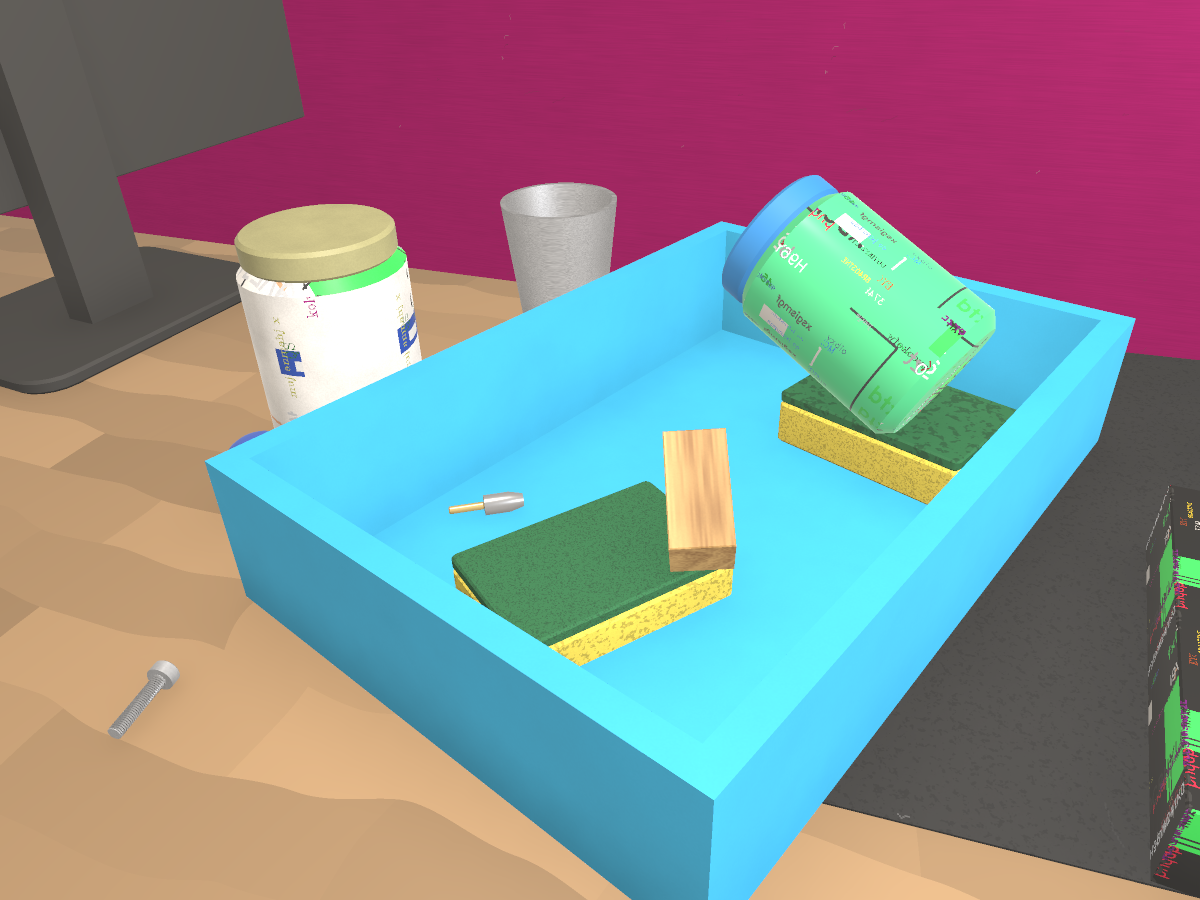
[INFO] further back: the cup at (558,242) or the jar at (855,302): The cup
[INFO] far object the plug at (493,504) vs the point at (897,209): The point at (897,209)
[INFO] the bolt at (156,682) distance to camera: 374 mm
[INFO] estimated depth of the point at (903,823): 319 mm
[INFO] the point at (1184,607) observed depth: 350 mm
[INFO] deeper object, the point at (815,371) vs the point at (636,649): The point at (815,371)
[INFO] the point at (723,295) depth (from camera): 635 mm
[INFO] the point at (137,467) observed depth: 525 mm
